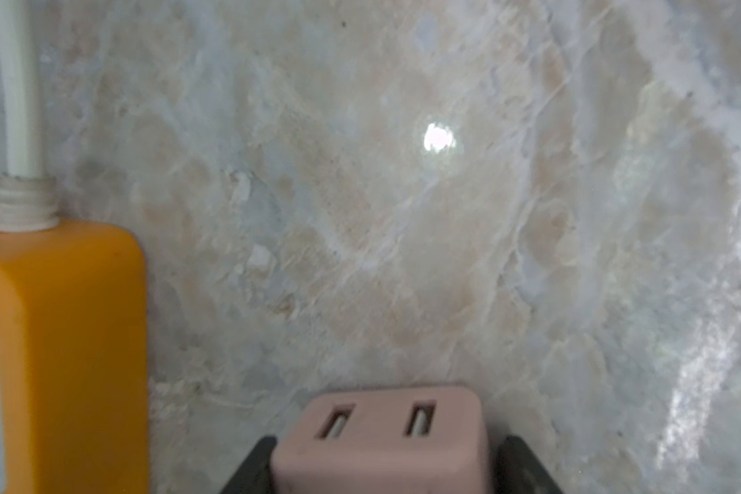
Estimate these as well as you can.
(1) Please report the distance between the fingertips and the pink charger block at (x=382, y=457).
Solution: 2 centimeters.
